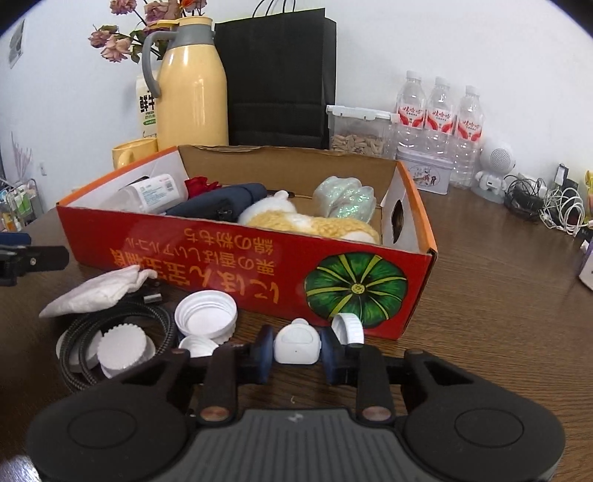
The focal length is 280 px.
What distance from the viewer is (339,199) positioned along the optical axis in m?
0.264

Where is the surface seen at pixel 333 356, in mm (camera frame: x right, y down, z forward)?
(14, 34, 101)

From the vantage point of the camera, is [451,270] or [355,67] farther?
[355,67]

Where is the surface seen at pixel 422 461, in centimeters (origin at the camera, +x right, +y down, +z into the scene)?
(2.4, 3.7, 3.9)

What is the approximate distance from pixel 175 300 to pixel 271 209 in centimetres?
10.2

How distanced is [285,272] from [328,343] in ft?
0.196

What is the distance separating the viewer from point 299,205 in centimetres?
34.8

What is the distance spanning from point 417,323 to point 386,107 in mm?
503

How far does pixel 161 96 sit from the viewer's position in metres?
0.362

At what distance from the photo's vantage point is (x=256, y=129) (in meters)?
0.503

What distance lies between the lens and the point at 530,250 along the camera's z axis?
0.296 metres

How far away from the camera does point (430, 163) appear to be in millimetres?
415

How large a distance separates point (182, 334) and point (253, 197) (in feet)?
0.484

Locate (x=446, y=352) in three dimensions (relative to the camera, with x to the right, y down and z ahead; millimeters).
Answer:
(103, 58, 165)

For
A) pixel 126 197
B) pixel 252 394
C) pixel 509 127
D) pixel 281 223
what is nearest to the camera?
pixel 252 394

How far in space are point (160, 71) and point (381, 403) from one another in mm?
538

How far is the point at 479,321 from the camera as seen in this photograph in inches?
7.42

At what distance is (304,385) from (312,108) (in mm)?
466

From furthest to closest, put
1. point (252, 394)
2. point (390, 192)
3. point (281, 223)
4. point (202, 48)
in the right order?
point (202, 48)
point (390, 192)
point (281, 223)
point (252, 394)

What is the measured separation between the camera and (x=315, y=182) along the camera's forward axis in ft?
1.158

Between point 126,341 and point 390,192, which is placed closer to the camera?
point 126,341

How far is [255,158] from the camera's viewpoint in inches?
13.91

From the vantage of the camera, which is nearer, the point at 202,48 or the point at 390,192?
the point at 390,192
